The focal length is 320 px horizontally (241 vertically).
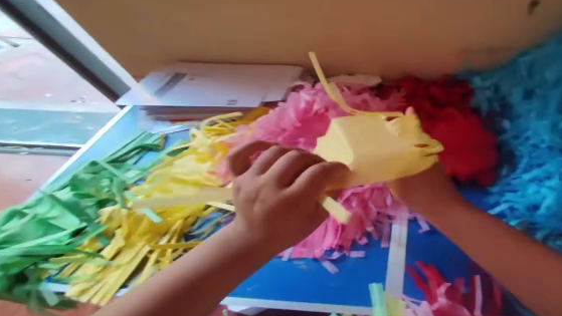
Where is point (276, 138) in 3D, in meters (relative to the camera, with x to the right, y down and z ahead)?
(-0.005, -0.047, 0.588)

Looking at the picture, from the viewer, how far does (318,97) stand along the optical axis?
1.729ft

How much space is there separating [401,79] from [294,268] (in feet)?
1.763

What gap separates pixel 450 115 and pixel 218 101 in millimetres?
451

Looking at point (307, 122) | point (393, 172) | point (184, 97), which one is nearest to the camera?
point (393, 172)

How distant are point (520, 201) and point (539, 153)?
0.347 feet

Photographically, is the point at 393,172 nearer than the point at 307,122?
Yes

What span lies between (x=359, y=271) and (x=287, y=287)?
0.096m

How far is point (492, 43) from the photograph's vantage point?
511 mm

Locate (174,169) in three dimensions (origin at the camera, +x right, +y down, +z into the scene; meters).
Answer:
(-0.162, 0.025, 0.606)

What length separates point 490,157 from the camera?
0.435 m

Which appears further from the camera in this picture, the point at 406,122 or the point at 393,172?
the point at 406,122

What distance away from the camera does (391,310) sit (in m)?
0.360

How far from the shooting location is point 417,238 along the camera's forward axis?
0.419 metres

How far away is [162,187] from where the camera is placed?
1.946ft

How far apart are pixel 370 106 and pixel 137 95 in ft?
1.665

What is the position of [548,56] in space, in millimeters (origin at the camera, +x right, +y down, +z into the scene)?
(422, -226, 411)

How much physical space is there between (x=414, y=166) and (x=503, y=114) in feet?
1.183

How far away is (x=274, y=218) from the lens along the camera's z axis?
253 mm

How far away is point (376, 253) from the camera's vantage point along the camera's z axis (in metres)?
0.425

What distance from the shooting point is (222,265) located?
11.06 inches

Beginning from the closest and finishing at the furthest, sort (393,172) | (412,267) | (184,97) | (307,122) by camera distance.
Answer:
(393,172) → (412,267) → (307,122) → (184,97)
